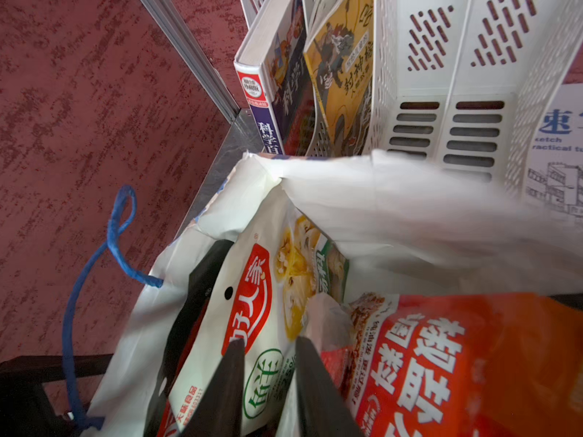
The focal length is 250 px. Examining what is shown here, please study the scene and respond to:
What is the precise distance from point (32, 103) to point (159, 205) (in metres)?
0.26

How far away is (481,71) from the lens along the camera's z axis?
0.37m

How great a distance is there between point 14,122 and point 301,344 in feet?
1.59

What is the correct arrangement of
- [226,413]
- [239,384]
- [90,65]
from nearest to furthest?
[226,413], [239,384], [90,65]

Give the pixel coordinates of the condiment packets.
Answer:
[452,359]

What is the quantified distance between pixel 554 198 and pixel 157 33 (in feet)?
2.17

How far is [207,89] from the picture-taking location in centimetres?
57.4

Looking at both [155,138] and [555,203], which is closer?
[555,203]

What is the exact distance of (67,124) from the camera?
1.176 ft

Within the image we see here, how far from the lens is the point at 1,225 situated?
31.6 cm

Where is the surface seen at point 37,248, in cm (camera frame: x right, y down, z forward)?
(-41.2, 4.5, 35.7)

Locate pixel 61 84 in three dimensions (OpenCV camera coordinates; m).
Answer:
(-0.358, -0.194, 0.342)

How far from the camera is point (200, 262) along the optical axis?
0.16 m

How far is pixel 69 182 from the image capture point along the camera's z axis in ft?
1.24

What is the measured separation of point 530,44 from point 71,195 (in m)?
0.69

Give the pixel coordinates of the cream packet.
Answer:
[255, 303]

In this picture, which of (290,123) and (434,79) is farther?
(434,79)

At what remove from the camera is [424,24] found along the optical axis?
1.127ft

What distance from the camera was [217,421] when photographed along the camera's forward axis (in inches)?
2.30
